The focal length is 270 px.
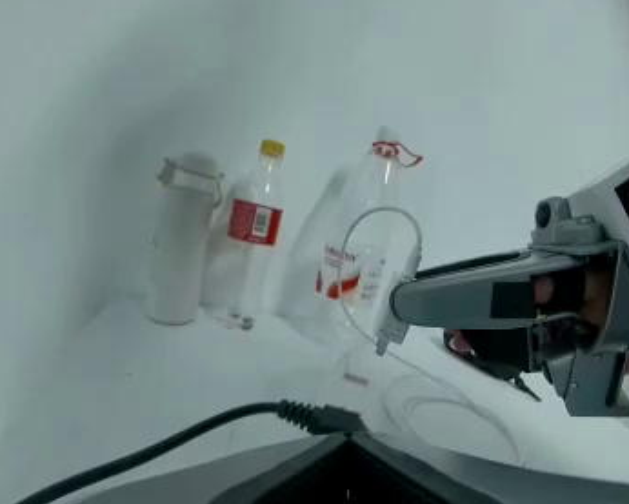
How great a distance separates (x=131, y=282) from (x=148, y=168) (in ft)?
0.481

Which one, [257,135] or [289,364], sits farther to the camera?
[257,135]

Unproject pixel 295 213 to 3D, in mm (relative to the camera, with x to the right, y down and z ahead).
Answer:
(-29, -57, 415)

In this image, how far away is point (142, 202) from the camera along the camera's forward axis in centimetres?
32.1

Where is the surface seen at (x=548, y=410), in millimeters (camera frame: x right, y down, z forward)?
(395, 256, 316)

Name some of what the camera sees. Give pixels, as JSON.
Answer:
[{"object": "black cord", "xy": [139, 457]}]

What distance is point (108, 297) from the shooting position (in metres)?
0.329

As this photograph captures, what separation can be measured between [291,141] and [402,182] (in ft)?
0.589

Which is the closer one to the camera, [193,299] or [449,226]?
[193,299]

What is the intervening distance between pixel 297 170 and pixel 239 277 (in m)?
0.165

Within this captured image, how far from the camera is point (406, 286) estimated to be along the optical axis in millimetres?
148

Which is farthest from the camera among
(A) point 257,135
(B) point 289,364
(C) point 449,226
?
(C) point 449,226

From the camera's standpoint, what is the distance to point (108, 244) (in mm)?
316

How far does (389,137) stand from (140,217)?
339 millimetres

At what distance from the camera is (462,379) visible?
1.208ft

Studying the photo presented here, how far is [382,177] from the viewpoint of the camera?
36.5 centimetres

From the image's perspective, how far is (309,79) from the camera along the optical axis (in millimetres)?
352

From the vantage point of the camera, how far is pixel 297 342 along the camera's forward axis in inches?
14.43
